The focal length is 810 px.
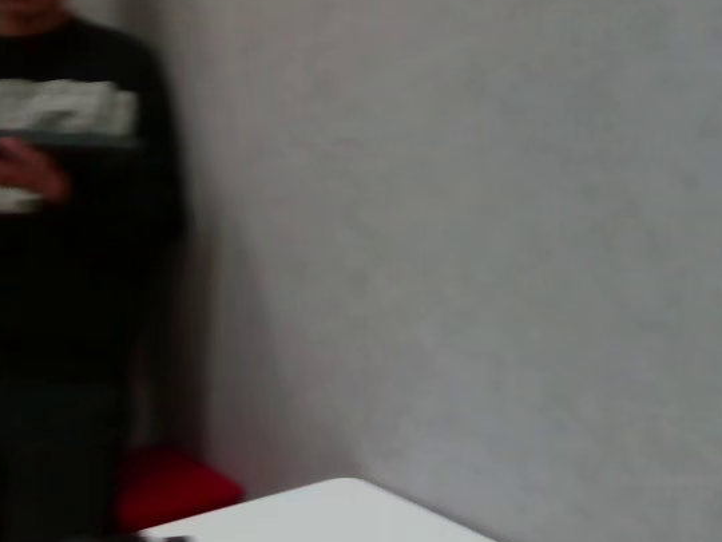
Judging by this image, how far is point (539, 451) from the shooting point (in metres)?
0.758

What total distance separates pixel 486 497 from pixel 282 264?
1.448 feet

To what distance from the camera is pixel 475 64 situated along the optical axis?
2.559 ft

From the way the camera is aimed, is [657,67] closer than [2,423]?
Yes

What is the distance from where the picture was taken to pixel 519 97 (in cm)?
74.0

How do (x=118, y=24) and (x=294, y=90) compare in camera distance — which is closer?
(x=294, y=90)

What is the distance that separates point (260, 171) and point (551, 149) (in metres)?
0.521

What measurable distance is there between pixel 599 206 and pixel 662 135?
79mm

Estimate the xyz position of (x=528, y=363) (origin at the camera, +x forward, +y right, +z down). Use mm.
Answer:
(757, 157, 87)

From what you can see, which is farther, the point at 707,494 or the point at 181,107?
the point at 181,107

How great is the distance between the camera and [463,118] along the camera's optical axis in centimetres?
80.0

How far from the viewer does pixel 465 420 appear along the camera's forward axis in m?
0.837

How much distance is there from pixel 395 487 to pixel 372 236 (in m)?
0.297

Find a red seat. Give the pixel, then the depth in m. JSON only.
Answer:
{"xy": [169, 490], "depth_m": 1.408}

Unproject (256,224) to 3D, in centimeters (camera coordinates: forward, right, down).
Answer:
(116.0, -15.0, -6.7)

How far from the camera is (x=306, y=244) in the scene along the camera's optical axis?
1.053 meters

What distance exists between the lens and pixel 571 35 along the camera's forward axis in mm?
688

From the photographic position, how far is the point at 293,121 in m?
1.048
